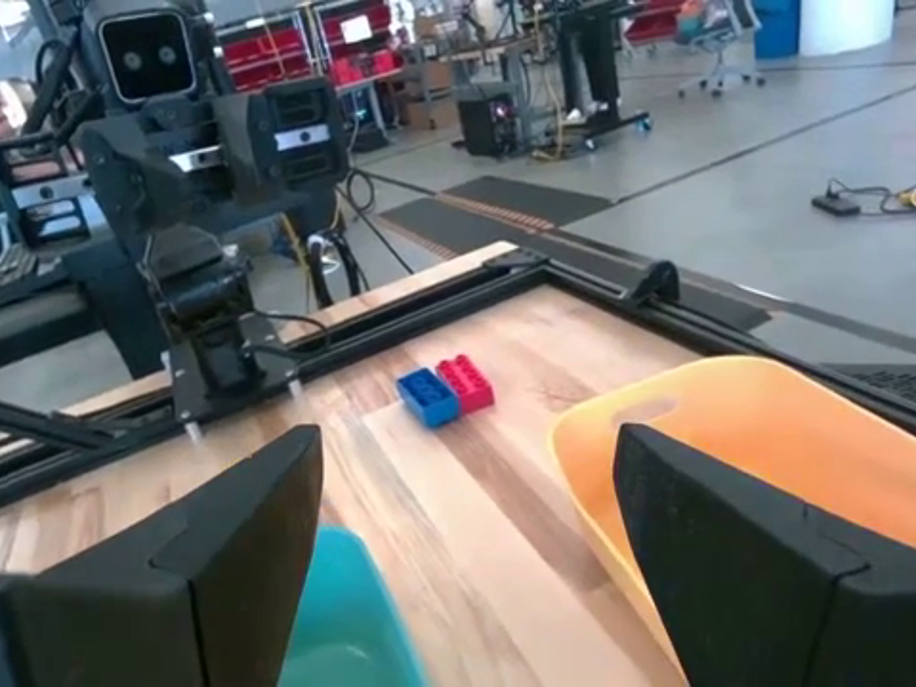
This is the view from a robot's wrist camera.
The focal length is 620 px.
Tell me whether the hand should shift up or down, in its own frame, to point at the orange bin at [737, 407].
down
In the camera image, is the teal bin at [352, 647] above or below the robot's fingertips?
below
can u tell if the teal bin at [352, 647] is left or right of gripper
left
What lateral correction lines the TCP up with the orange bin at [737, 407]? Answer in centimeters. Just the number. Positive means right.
18.4
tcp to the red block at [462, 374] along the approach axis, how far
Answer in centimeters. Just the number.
40.2
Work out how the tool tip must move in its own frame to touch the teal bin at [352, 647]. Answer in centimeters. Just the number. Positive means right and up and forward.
[-4.4, -21.8, 16.0]
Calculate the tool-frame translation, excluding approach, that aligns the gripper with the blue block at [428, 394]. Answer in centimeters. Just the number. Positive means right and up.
[0.2, -17.1]
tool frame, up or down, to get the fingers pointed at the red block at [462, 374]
down
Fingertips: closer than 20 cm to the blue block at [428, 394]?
no
